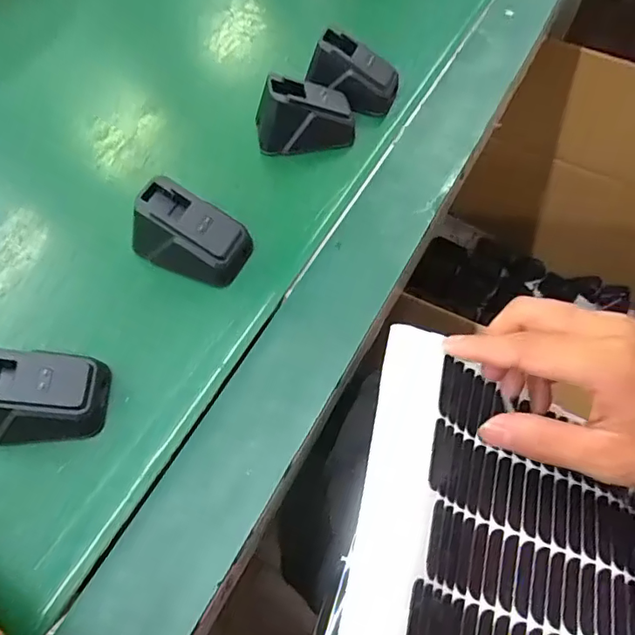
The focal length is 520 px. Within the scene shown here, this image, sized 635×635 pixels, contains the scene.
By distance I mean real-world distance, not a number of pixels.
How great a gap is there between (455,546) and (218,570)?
0.391 feet

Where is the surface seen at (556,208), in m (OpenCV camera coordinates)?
(0.406, -0.184, 0.880)

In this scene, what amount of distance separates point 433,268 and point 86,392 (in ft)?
2.724

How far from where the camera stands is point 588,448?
0.251m

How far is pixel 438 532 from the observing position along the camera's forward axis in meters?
0.256

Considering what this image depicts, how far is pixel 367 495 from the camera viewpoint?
0.874ft

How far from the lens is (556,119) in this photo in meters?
0.748

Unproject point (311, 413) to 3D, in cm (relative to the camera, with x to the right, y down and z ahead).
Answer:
(-0.3, 5.2, 28.2)

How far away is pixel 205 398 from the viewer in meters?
0.284

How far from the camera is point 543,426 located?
0.263 m

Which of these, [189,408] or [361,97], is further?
[361,97]

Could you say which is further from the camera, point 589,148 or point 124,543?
point 589,148

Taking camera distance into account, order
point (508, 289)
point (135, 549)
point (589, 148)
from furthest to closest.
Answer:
point (508, 289)
point (589, 148)
point (135, 549)

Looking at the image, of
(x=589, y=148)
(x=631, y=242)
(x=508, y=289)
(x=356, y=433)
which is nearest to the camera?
(x=356, y=433)

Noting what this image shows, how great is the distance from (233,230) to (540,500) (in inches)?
9.18

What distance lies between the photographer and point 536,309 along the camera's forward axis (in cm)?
27.5

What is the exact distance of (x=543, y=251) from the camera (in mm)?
952

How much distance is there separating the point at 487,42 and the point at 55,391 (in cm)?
41.1

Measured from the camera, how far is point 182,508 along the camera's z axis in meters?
0.241

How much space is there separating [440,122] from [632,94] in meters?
0.452

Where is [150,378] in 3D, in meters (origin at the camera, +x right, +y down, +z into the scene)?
(-0.092, 0.033, 0.286)

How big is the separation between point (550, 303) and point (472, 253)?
2.500 feet

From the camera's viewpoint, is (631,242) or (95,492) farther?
(631,242)
